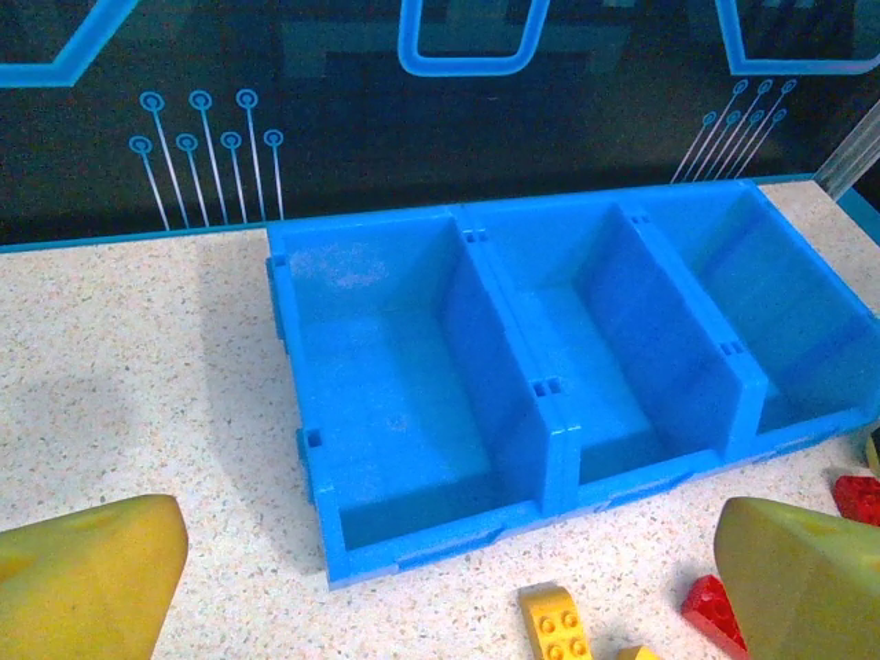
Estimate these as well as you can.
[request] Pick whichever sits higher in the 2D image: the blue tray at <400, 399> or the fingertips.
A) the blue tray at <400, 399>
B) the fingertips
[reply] A
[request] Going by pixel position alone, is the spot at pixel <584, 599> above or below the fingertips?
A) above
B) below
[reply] B
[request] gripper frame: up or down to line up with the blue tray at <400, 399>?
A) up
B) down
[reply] B
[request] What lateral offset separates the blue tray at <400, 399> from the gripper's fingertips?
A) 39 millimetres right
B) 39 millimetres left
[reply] B
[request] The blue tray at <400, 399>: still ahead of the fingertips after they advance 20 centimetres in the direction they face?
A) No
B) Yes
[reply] B
